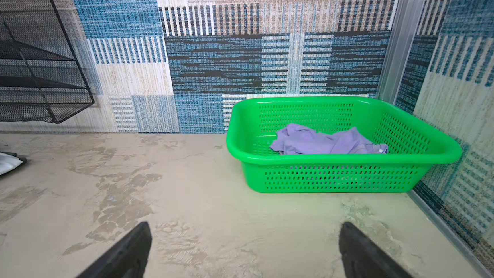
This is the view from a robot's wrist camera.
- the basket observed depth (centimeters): 35
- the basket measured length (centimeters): 36
